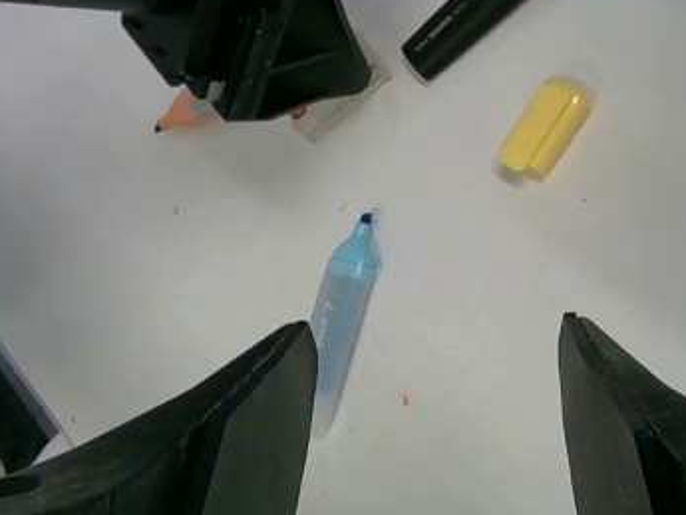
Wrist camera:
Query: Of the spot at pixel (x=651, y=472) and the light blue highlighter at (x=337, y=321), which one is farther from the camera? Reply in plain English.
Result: Farther: the light blue highlighter at (x=337, y=321)
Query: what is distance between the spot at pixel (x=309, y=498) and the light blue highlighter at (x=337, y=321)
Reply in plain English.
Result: About 80 mm, straight-line.
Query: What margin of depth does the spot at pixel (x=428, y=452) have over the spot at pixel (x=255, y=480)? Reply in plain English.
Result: Something like 226 mm.
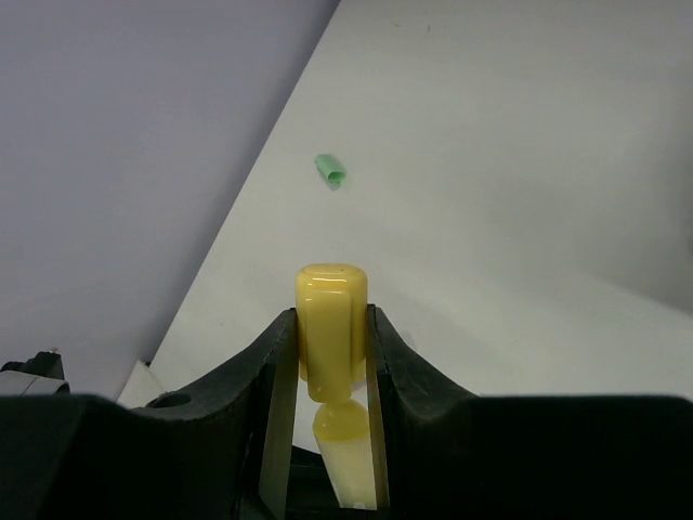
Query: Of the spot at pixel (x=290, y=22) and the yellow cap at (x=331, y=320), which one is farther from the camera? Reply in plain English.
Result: Farther: the spot at pixel (x=290, y=22)
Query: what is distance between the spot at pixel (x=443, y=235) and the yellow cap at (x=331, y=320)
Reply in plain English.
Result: About 280 mm, straight-line.
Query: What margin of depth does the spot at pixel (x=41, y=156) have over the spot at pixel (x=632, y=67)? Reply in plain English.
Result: Something like 116 mm.
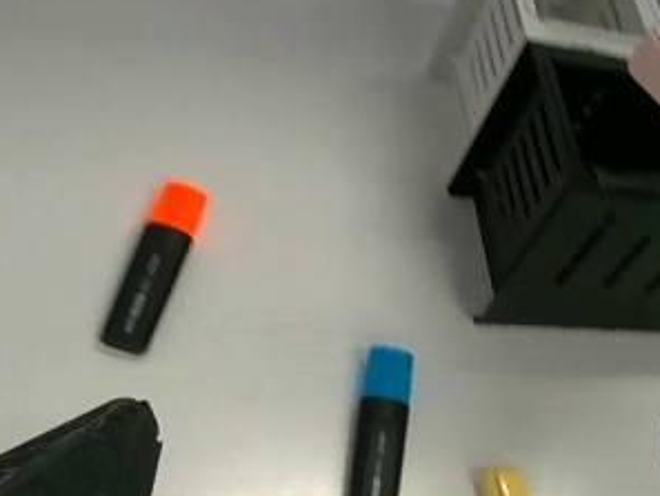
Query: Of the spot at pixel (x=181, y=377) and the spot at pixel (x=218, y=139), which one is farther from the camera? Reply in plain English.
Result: Farther: the spot at pixel (x=218, y=139)
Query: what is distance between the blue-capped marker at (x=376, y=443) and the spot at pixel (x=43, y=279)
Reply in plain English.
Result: About 189 mm, straight-line.
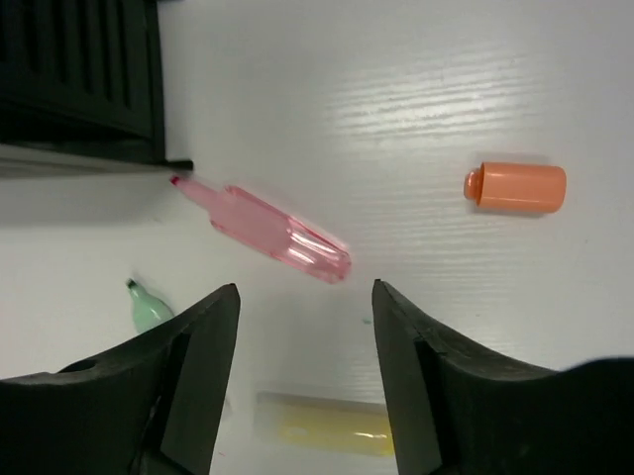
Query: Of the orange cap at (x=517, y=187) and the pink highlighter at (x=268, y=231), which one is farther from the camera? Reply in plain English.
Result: Farther: the pink highlighter
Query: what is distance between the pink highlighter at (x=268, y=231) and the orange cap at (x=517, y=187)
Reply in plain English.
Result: About 135 mm, straight-line.
